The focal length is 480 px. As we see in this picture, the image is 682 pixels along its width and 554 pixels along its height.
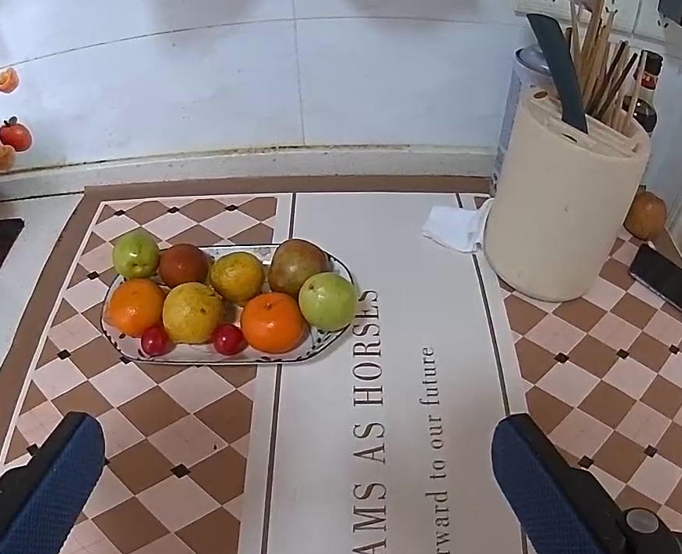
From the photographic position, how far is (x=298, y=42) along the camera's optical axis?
0.54m

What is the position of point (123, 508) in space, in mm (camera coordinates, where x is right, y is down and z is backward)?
(-195, 213, -375)

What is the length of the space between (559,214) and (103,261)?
0.55 meters

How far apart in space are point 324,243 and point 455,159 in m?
0.24

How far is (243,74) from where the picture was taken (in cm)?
57.1

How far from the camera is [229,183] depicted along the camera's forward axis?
677mm

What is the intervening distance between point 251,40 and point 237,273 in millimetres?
289

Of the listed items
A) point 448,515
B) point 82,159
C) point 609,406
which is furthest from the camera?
point 82,159

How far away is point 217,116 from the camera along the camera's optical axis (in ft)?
2.02

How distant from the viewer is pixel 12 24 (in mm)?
466

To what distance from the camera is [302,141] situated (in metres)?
0.66

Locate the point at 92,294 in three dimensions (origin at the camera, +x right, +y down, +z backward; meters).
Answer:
(-0.306, 0.021, -0.543)

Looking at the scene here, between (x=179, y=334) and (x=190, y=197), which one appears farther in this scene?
(x=190, y=197)

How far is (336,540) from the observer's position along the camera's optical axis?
1.207ft

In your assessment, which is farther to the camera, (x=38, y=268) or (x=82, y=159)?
(x=82, y=159)

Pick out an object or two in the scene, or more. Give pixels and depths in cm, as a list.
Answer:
- crumpled tissue [453, 228]: 60.0 cm
- white oval plate [329, 349]: 49.6 cm
- phone [676, 289]: 53.6 cm
- checkered mat [159, 454]: 41.5 cm
- lone brownish fruit [645, 216]: 58.2 cm
- cream utensil holder [567, 211]: 44.6 cm

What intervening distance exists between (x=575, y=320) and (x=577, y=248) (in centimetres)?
9.4

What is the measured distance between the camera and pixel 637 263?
56.7 cm
